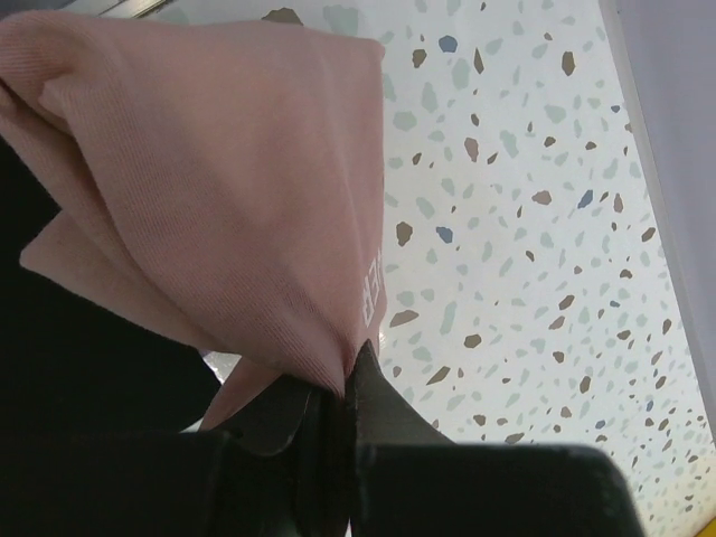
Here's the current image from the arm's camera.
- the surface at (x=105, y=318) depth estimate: 256mm
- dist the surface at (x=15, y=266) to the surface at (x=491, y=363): 378mm
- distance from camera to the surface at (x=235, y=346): 103mm
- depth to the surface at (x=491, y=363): 424mm
